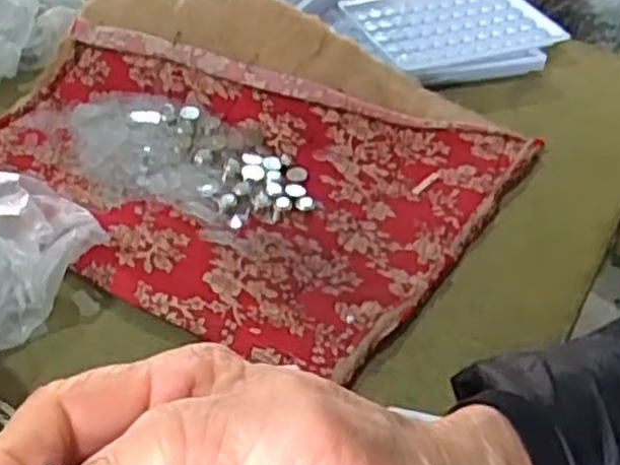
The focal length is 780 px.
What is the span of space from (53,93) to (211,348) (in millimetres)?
317

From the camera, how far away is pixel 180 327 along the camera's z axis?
13.79 inches

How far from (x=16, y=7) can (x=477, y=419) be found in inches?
14.27

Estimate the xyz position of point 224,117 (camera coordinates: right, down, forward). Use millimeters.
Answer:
(-51, -69, 466)

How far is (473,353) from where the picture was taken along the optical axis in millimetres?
365

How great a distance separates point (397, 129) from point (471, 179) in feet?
0.18

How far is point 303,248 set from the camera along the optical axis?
1.303 ft

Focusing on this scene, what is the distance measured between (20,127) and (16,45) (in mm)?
52

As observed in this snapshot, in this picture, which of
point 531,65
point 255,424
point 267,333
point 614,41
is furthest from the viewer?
point 614,41

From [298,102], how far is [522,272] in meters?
0.16

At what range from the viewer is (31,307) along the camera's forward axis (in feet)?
1.08

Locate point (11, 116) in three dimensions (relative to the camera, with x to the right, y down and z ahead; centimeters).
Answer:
(-17.8, -7.0, 45.2)

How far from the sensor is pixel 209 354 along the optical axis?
20.4cm

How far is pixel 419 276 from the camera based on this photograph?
389 millimetres

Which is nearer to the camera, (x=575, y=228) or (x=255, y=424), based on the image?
(x=255, y=424)

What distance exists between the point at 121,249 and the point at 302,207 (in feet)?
0.32

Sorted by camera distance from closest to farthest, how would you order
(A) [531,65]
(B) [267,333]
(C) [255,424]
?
(C) [255,424] < (B) [267,333] < (A) [531,65]

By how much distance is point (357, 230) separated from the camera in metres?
0.41

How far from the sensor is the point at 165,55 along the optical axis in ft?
1.54

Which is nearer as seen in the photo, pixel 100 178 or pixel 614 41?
pixel 100 178

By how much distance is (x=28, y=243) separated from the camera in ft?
1.06

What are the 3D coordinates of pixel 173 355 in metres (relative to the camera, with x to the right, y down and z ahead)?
(-0.036, 0.032, 0.203)

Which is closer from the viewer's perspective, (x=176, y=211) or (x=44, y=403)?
(x=44, y=403)
